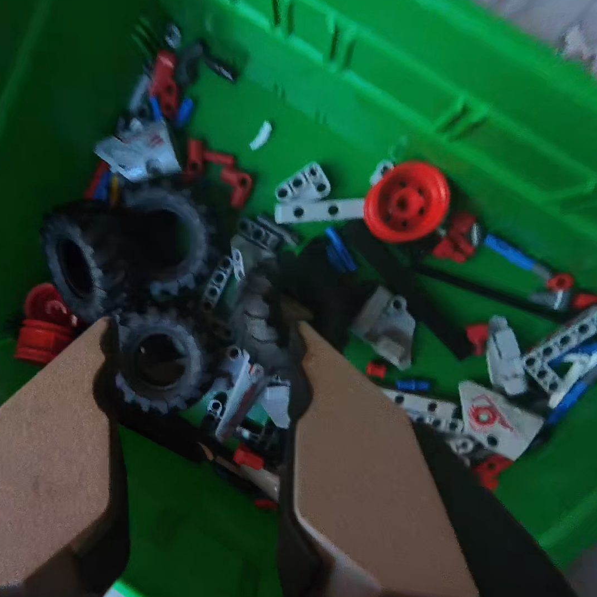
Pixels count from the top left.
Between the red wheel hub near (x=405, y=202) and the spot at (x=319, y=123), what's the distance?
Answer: 5.7 centimetres.
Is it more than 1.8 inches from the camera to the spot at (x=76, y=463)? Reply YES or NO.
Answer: YES.
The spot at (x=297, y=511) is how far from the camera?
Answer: 7.0 centimetres.
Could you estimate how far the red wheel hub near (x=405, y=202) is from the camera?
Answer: 22.1 centimetres.
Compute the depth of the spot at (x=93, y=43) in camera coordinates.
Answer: 18.6 centimetres.
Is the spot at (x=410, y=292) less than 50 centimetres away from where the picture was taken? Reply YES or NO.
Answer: YES.
